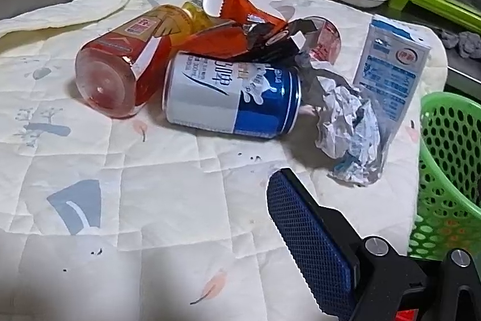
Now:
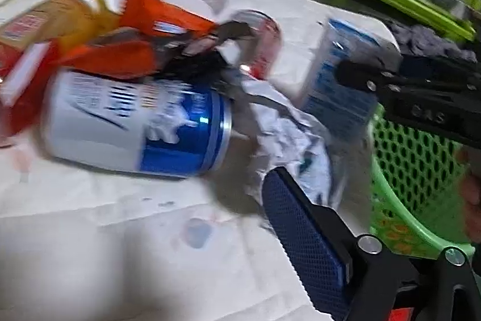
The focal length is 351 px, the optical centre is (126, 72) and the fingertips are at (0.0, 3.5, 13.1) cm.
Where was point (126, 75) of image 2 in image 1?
[226, 55]
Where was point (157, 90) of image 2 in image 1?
[248, 67]
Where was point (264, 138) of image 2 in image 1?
[326, 98]
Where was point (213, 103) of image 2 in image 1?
[289, 78]
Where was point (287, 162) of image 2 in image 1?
[344, 116]
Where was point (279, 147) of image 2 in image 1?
[338, 104]
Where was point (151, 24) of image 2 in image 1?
[244, 16]
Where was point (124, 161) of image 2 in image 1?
[224, 122]
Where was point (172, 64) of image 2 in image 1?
[257, 52]
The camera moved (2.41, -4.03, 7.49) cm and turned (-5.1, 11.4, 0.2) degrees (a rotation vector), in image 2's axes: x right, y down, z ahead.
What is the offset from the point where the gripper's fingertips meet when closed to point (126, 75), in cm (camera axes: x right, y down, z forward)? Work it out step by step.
Same point in image 1: (226, 55)
Lens distortion: small
Without the rotation = (226, 55) rotated by (5.1, -11.4, -0.2) degrees = (154, 24)
Shift in y = 24 − 75 = -51 px
Pixels from centre = 24 − 72 = -48 px
Depth = (focal length × move down − pixels from centre × move ahead) ÷ shift = (351 × (-4.03) − (-48) × 7.49) ÷ (-51) = (-1414.53 − (-359.52)) ÷ (-51) = -1055.01 ÷ (-51) = 20.7 cm
Right of the camera = (x − centre x) × depth ÷ focal length = (126 − 126) × 20.7 ÷ 351 = 0.0 cm
Down from the camera = (y − centre y) × depth ÷ focal length = (75 − 72) × 20.7 ÷ 351 = 0.2 cm
From the fingertips = (right, down, depth) − fingertips = (0.0, 0.2, 20.7) − (0.0, 3.5, 13.1) = (0.0, -3.3, 7.6) cm
Would closing now pinch that exact spot? no
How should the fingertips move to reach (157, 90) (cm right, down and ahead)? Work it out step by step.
Same point in image 1: (248, 67)
Lens distortion: small
Without the rotation = (248, 67) rotated by (5.1, -11.4, -0.2) degrees = (174, 36)
Shift in y = 36 − 90 = -54 px
Pixels from centre = 36 − 72 = -36 px
Depth = (focal length × move down − pixels from centre × move ahead) ÷ shift = (351 × (-4.03) − (-36) × 7.49) ÷ (-54) = (-1414.53 − (-269.64)) ÷ (-54) = -1144.89 ÷ (-54) = 21.2 cm
Right of the camera = (x − centre x) × depth ÷ focal length = (157 − 126) × 21.2 ÷ 351 = 1.9 cm
Down from the camera = (y − centre y) × depth ÷ focal length = (90 − 72) × 21.2 ÷ 351 = 1.1 cm
From the fingertips = (right, down, depth) − fingertips = (1.9, 1.1, 21.2) − (0.0, 3.5, 13.1) = (1.9, -2.4, 8.1) cm
Would closing now pinch that exact spot? no
